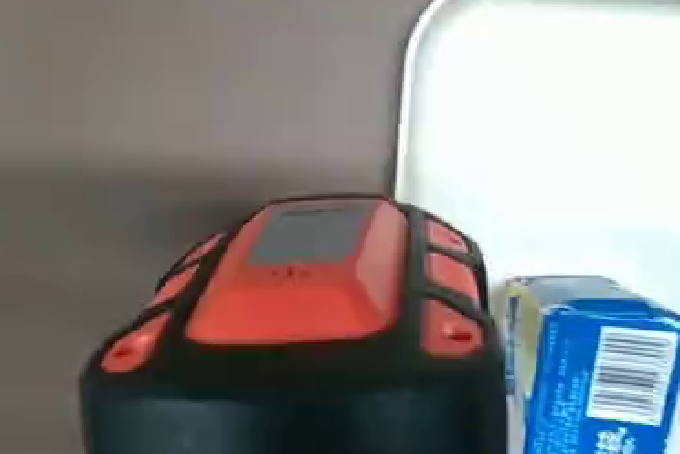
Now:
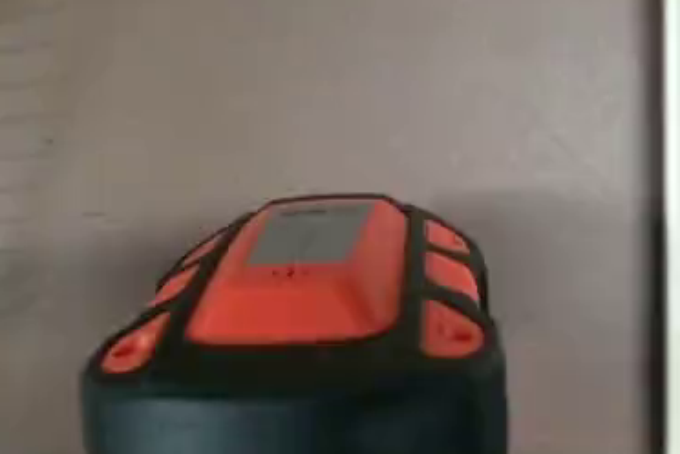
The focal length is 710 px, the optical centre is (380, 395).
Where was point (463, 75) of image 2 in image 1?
[256, 97]
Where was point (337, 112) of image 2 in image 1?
[153, 106]
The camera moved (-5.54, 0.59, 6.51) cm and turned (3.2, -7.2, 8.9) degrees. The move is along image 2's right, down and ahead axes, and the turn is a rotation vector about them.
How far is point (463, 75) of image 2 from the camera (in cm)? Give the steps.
Match in image 1: (256, 97)
Lens distortion: small
With the camera's turn undone = (256, 97) rotated by (-3.2, 7.2, -8.9) degrees = (308, 162)
Shift in x = 308 − 463 = -155 px
Pixels from centre = 308 − 380 = -72 px
Depth = (focal length × move right − pixels from centre × move ahead) / shift = (710 × (-5.54) − (-72) × 6.51) / (-155) = (-3933.4 − (-468.72)) / (-155) = -3464.68 / (-155) = 22.4 cm
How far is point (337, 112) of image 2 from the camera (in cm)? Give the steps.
Match in image 1: (153, 106)
Lens distortion: small
With the camera's turn undone = (153, 106) rotated by (-3.2, 7.2, -8.9) degrees = (215, 190)
Shift in x = 215 − 337 = -122 px
Pixels from centre = 215 − 380 = -165 px
Depth = (focal length × move right − pixels from centre × move ahead) / shift = (710 × (-5.54) − (-165) × 6.51) / (-122) = (-3933.4 − (-1074.15)) / (-122) = -2859.25 / (-122) = 23.4 cm
